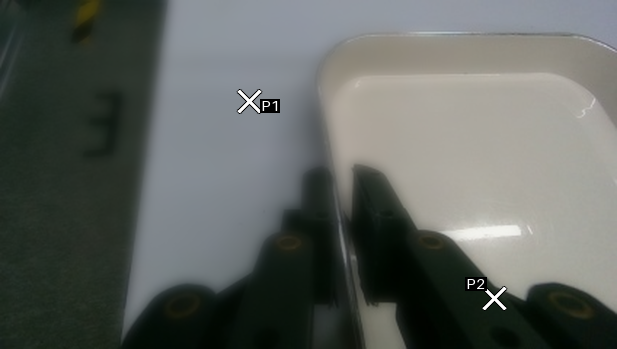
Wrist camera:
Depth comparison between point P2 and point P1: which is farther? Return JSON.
{"value": "point P1"}
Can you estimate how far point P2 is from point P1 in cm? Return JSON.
{"value_cm": 11.2}
